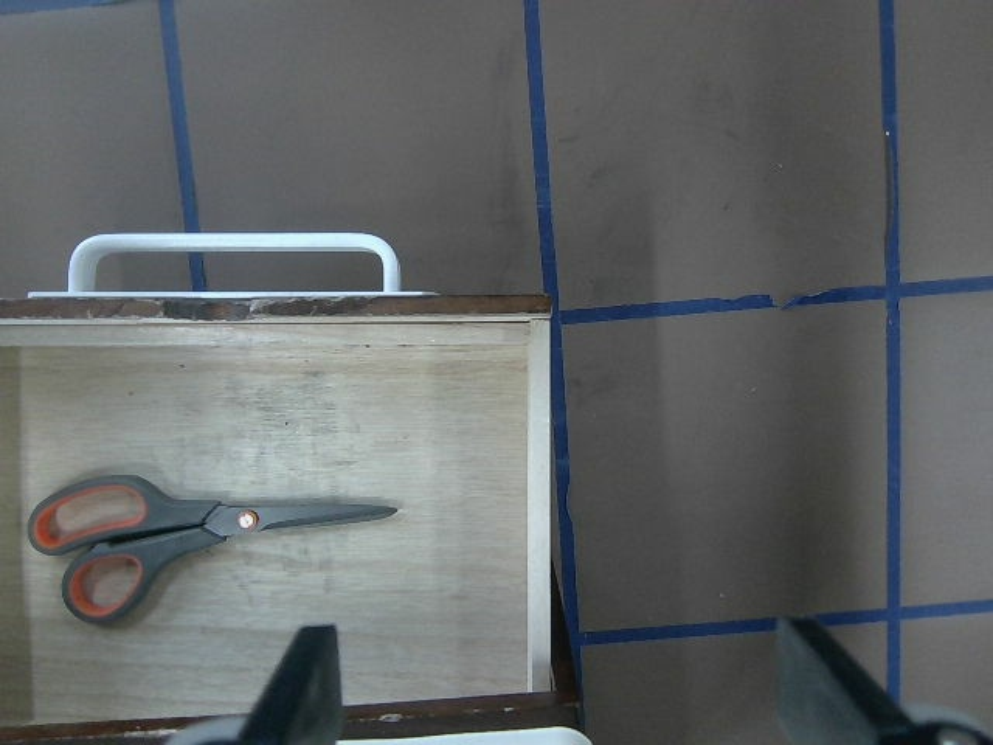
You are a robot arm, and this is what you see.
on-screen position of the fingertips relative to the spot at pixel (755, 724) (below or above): Above.
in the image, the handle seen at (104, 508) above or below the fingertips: Above.
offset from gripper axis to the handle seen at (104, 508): Left 23 cm; down 4 cm.
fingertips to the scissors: 31 cm.
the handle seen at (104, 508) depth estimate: 39 cm.
